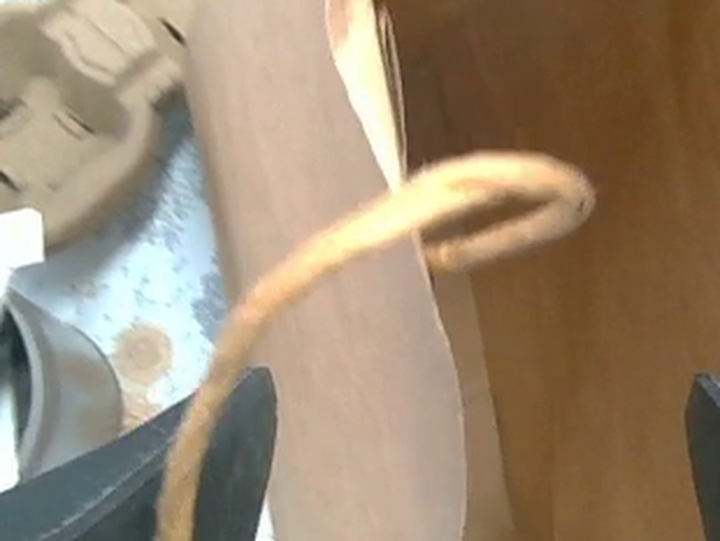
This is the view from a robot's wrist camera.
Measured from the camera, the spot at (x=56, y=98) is 18.5 in away.
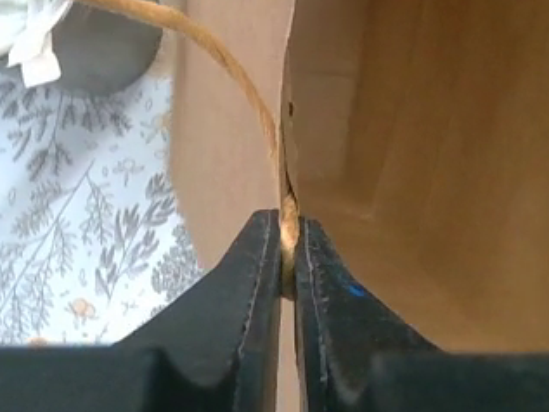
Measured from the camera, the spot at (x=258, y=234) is 5.1 in away.
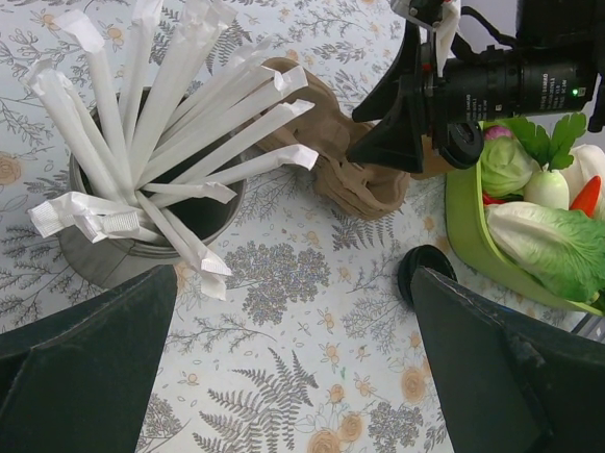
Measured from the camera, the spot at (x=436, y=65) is 12.7 in away.
